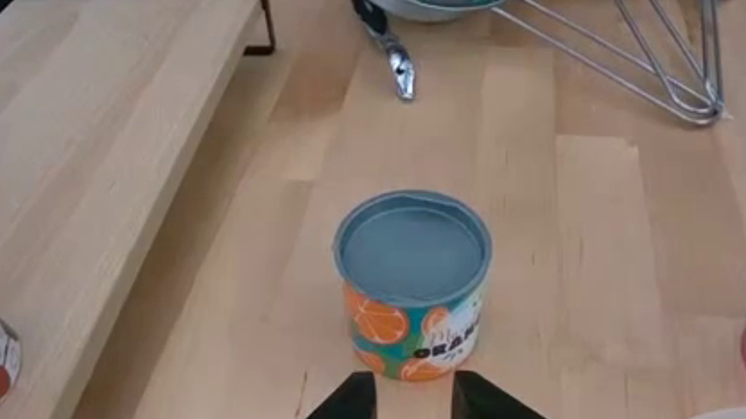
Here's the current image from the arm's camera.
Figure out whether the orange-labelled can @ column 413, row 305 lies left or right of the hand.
Pretty sure it's right.
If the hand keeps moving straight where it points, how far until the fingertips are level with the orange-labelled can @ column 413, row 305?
Close to 4.3 in.
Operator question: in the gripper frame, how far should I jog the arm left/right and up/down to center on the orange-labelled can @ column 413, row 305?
Shift 0.4 in right and 1.0 in down.
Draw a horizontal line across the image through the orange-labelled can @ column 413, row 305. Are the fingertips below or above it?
In the image, the fingertips are below the orange-labelled can @ column 413, row 305.
